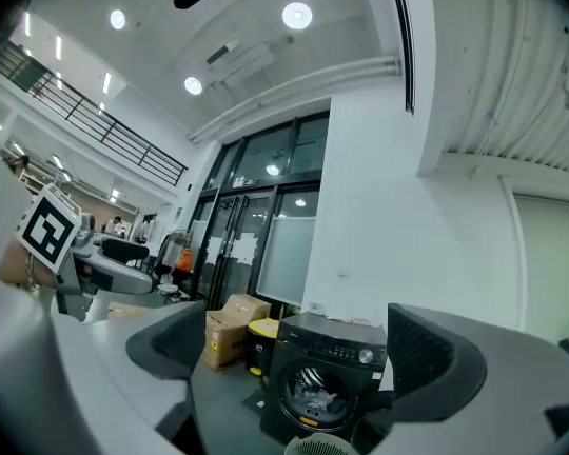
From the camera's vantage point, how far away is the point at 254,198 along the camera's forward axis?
3003 mm

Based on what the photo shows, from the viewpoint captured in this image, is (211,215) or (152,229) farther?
(152,229)

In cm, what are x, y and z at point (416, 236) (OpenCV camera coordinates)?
(126.7, 8.3, 124.8)

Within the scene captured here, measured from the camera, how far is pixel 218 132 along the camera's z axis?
433.2 cm

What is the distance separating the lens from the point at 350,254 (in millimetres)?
1528

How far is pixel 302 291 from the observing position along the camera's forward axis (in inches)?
77.16

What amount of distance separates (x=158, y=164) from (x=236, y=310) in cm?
480.2

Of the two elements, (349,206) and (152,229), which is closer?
(349,206)

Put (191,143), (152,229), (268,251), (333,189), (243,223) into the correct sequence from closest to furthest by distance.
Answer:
(333,189) → (268,251) → (243,223) → (152,229) → (191,143)

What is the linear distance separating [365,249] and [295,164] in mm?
2078

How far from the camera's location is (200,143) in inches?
192.25

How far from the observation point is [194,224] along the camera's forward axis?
384.3 centimetres

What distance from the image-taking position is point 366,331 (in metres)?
0.776

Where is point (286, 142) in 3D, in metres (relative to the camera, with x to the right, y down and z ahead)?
(0.019, -1.860, 3.259)

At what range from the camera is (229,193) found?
11.071 ft

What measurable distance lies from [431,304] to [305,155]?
9.562 ft

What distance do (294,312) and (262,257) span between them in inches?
36.93

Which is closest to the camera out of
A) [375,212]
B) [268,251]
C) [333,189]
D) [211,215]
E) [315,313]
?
[315,313]

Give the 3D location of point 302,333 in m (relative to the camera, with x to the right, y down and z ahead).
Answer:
(0.091, 0.559, 0.742)

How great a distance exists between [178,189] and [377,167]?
532.6 cm

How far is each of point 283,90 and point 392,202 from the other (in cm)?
330.7

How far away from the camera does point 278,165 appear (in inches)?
121.18

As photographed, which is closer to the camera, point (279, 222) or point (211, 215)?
point (279, 222)
